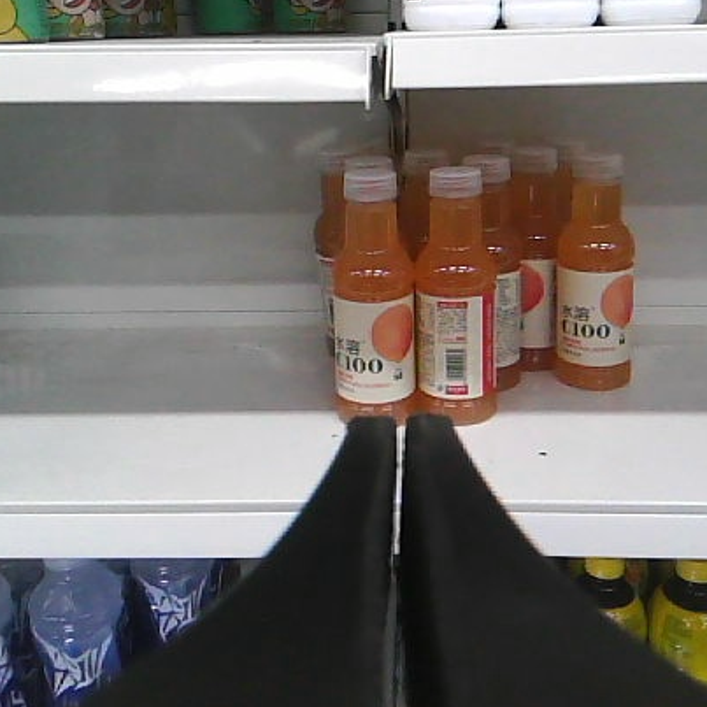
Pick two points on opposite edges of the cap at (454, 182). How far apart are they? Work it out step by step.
True size: about 3.8 cm
Edges: (430, 182), (481, 182)
Size in pixels = 481 - 430 = 51 px
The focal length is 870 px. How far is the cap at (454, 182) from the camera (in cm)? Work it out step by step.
Distance from the camera = focal length * true size / size in pixels = 870 * 3.8 / 51 = 64.8 cm
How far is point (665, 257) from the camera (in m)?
0.864
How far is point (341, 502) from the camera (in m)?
0.091
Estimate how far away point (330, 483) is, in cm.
9.6
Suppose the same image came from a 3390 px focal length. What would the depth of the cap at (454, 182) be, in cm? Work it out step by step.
Distance from the camera = focal length * true size / size in pixels = 3390 * 3.8 / 51 = 252.6 cm
